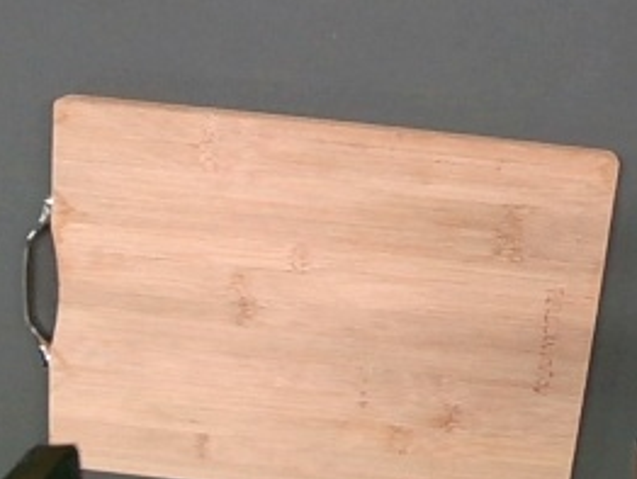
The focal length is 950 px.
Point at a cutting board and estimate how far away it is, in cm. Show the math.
Position in the image: (329, 307)
Opposite edges: (59, 280), (591, 335)
Size in the image = sqrt((591 - 59)^2 + (335 - 280)^2) = 535 px
Real size: about 32.4 cm
Depth = focal length * real size / size in the image = 950 * 32.4 / 535 = 57.5 cm
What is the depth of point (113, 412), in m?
0.587
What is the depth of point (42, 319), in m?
0.585
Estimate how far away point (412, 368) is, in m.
0.577
